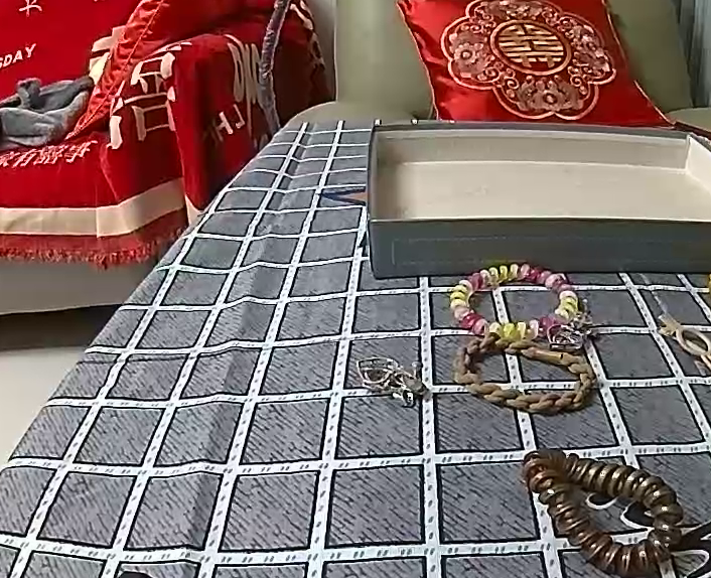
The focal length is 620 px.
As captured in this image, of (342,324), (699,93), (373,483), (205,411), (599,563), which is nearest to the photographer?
(599,563)

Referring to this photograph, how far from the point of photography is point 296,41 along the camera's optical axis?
1494mm

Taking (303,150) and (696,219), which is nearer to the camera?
(696,219)

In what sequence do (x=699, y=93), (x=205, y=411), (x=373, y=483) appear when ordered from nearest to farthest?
(x=373, y=483) → (x=205, y=411) → (x=699, y=93)

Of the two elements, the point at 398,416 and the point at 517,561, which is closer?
the point at 517,561

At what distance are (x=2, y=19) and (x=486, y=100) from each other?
4.765 feet

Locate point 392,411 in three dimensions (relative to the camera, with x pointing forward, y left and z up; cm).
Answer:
(25.6, -1.5, -5.1)

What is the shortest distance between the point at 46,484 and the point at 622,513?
0.758ft

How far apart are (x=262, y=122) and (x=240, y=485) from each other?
3.222ft

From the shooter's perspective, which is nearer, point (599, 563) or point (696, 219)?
point (599, 563)

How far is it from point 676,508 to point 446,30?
1.065 m

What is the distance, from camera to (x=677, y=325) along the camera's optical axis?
291 mm

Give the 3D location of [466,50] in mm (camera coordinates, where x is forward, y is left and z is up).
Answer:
(1046, -186, 432)

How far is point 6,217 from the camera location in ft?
3.572

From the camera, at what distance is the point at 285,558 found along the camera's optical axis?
19.6 cm

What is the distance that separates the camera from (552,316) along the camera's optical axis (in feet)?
0.972

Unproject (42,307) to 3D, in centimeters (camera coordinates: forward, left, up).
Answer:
(123.1, 67.9, -1.5)

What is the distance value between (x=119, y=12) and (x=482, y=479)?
1.670 meters

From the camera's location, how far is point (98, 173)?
1.048 meters

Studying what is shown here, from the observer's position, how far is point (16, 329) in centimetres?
147.3

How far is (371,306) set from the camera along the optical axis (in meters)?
0.332

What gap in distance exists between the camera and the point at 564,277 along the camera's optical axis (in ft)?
1.092

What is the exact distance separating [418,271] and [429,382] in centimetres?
9.7
